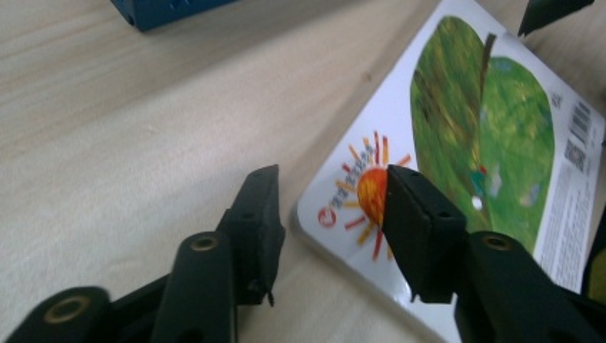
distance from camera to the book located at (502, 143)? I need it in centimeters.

approx. 15.8 centimetres

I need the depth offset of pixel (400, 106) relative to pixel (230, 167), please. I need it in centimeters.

approx. 3.1 centimetres

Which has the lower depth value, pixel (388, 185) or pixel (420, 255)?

pixel (420, 255)

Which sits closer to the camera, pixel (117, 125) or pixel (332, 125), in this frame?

pixel (117, 125)

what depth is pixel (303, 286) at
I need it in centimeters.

approx. 10.6 centimetres

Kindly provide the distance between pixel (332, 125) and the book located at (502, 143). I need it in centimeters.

approx. 9.3 centimetres

